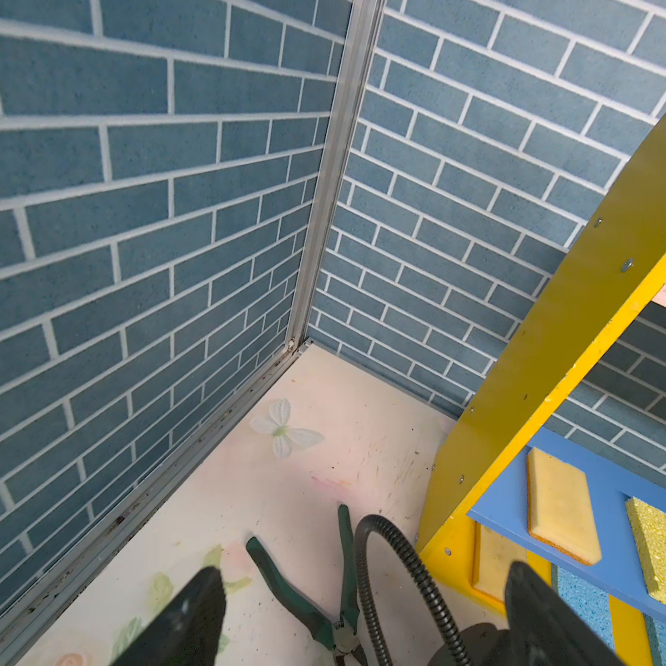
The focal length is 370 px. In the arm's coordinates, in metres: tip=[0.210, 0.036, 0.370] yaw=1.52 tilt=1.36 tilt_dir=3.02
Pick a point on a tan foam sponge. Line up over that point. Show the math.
Tan foam sponge: pixel (561, 507)
Where the gripper would land: below the picture
Error right in the picture ≈ 0.310 m
Error up in the picture ≈ 0.186 m
Picture right, in the arm's axes = (cos(yaw), sin(yaw)) = (cos(1.52), sin(1.52)) = (0.051, 0.999)
Picture up, in the arm's axes = (-sin(yaw), cos(yaw)) = (-0.999, 0.051)
Move = error right × picture right + error up × picture up = 0.310 × (0.051, 0.999) + 0.186 × (-0.999, 0.051) = (-0.170, 0.319) m
Goal = tip + move = (0.210, 0.036) + (-0.170, 0.319) = (0.040, 0.355) m
Length of the move = √((-0.170)² + 0.319²) = 0.361 m
Lined up already (within 0.02 m)? 0.361 ≥ 0.02, so no
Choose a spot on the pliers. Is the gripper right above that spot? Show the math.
Pliers: pixel (336, 634)
Where the gripper would land: below the picture
Error right in the picture ≈ 0.096 m
Error up in the picture ≈ 0.099 m
Picture right, in the arm's axes = (cos(yaw), sin(yaw)) = (cos(1.52), sin(1.52)) = (0.051, 0.999)
Picture up, in the arm's axes = (-sin(yaw), cos(yaw)) = (-0.999, 0.051)
Move = error right × picture right + error up × picture up = 0.096 × (0.051, 0.999) + 0.099 × (-0.999, 0.051) = (-0.094, 0.101) m
Goal = tip + move = (0.210, 0.036) + (-0.094, 0.101) = (0.116, 0.137) m
Length of the move = √((-0.094)² + 0.101²) = 0.138 m
Lined up (within 0.02 m)? 0.138 ≥ 0.02, so no
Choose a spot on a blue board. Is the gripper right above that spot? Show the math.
Blue board: pixel (502, 507)
Where the gripper would land: below the picture
Error right in the picture ≈ 0.248 m
Error up in the picture ≈ 0.188 m
Picture right, in the arm's axes = (cos(yaw), sin(yaw)) = (cos(1.52), sin(1.52)) = (0.051, 0.999)
Picture up, in the arm's axes = (-sin(yaw), cos(yaw)) = (-0.999, 0.051)
Move = error right × picture right + error up × picture up = 0.248 × (0.051, 0.999) + 0.188 × (-0.999, 0.051) = (-0.175, 0.257) m
Goal = tip + move = (0.210, 0.036) + (-0.175, 0.257) = (0.035, 0.293) m
Length of the move = √((-0.175)² + 0.257²) = 0.311 m
Lined up (within 0.02 m)? 0.311 ≥ 0.02, so no
